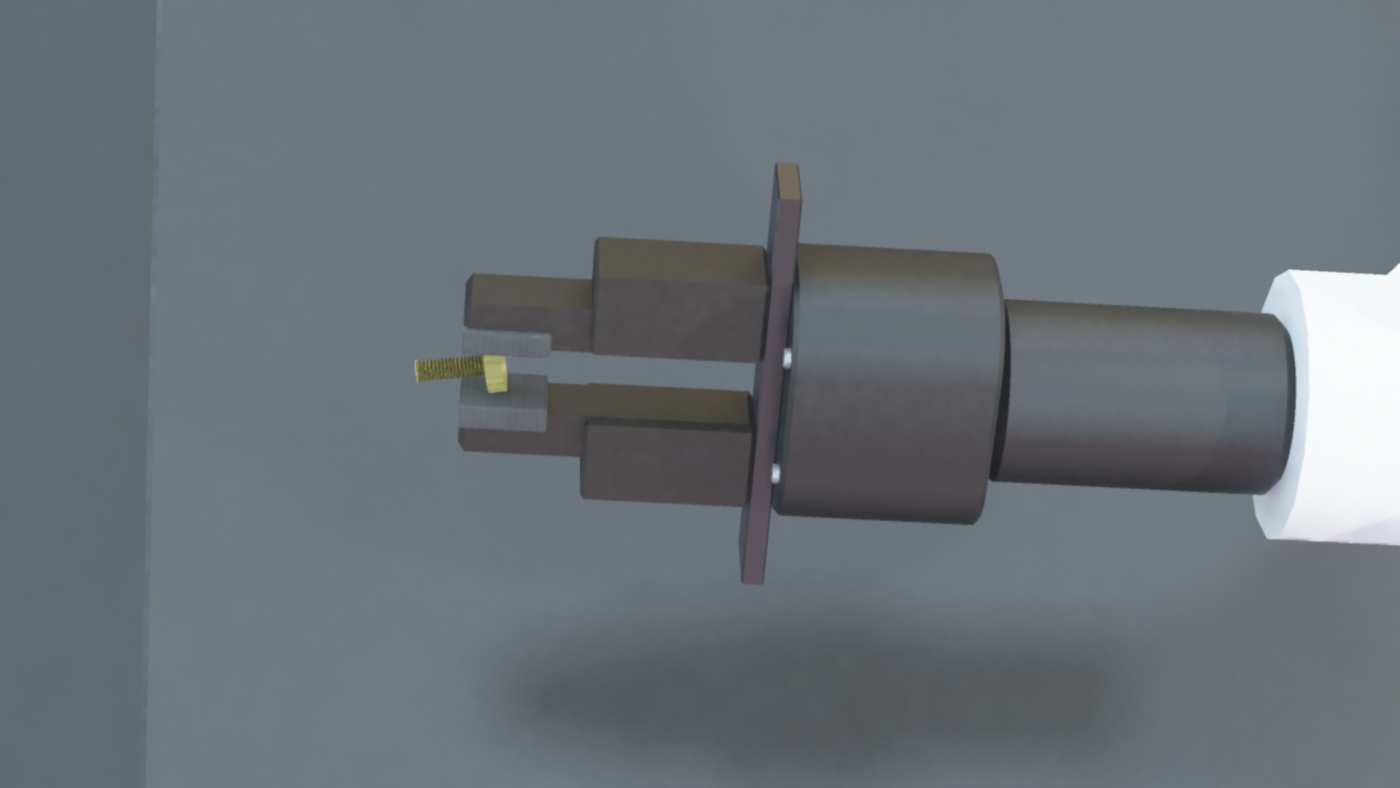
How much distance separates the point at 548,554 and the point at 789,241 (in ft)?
0.717

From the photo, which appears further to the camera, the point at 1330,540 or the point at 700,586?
the point at 700,586

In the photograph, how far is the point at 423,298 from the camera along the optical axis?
1.091m

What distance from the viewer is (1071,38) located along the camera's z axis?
1123 mm

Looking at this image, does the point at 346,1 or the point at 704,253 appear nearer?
the point at 704,253

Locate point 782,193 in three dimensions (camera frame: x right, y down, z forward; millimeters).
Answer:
(20, -50, 873)

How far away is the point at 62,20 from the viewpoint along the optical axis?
1952mm

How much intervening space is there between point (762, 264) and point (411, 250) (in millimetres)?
231

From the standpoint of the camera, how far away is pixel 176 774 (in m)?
1.042

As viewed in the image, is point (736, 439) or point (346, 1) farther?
point (346, 1)

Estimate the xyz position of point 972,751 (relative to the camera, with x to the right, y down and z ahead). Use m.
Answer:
(0.081, 0.106, 1.047)

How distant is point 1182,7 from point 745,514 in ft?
0.958

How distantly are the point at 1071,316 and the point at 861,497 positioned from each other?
7.1cm

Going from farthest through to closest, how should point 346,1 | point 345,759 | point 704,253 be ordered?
1. point 346,1
2. point 345,759
3. point 704,253

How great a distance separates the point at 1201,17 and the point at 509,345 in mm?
333

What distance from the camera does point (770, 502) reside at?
0.915 meters

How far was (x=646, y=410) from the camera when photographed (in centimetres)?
90.7

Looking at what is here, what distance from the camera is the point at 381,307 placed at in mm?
1090

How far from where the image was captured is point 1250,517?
3.517 ft

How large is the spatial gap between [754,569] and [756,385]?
5.1cm

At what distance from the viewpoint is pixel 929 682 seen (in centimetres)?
105.4

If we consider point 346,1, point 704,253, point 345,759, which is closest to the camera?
point 704,253

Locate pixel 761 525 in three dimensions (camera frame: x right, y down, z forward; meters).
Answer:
(0.016, 0.034, 0.918)
